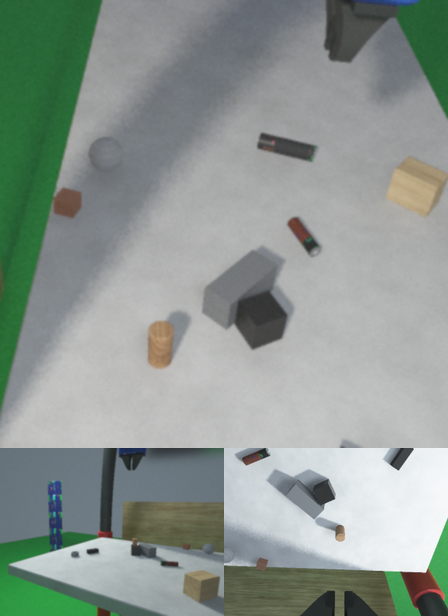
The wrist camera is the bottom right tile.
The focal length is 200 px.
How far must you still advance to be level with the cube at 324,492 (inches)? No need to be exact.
10 inches ahead.
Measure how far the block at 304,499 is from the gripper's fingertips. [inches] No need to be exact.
About 11 inches straight-line.
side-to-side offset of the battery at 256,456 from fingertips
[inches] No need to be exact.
Maybe 6 inches to the left.
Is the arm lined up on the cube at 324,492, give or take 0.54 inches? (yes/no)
No.
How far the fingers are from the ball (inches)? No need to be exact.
Estimated at 16 inches.
